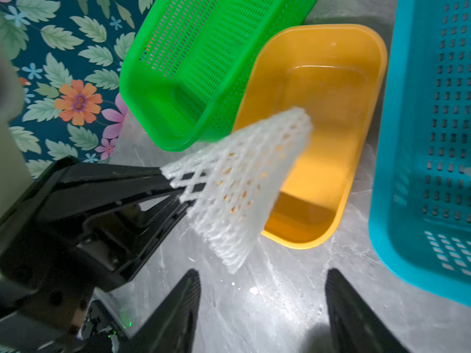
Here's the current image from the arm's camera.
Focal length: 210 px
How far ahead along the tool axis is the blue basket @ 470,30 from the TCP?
21.5 cm
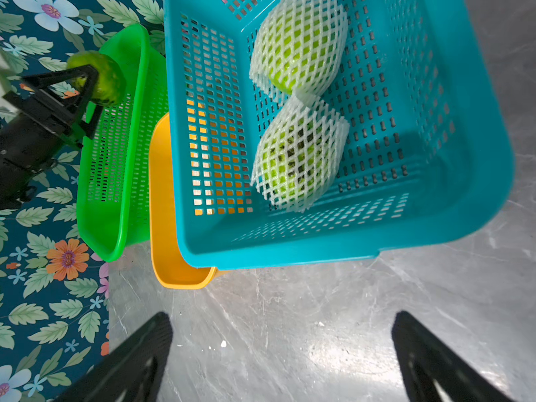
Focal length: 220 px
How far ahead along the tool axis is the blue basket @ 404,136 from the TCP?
15.0 cm
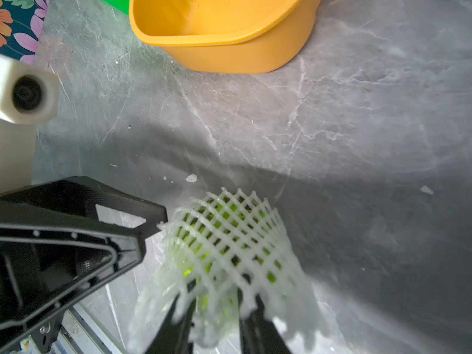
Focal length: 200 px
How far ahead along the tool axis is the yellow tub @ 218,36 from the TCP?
9.3 cm
